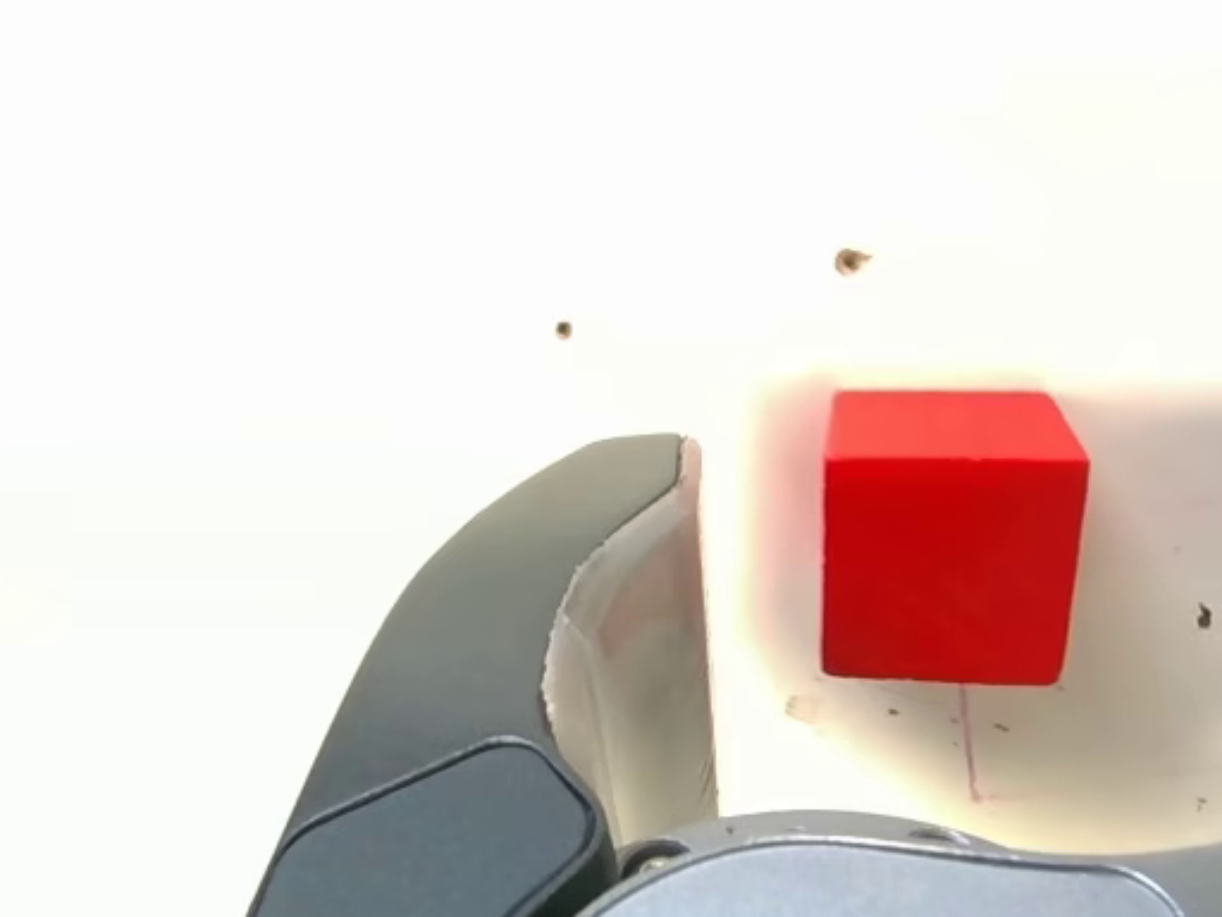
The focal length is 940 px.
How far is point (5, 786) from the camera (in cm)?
27.1
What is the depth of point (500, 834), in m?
0.068
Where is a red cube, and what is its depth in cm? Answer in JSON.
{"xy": [953, 536], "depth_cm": 14.8}
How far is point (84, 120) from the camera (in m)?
0.187
